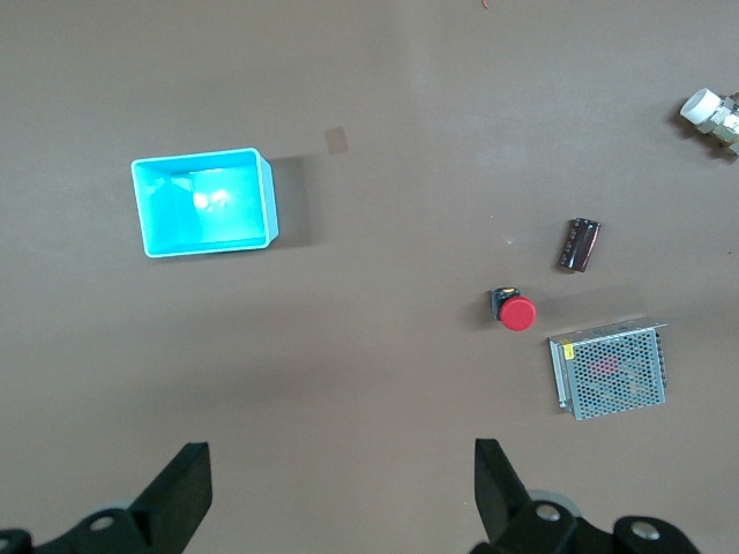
To aim the arm at the red button, jog it 0.171m right and 0.002m up.
The z-distance from the camera to the red button is 0.490m.
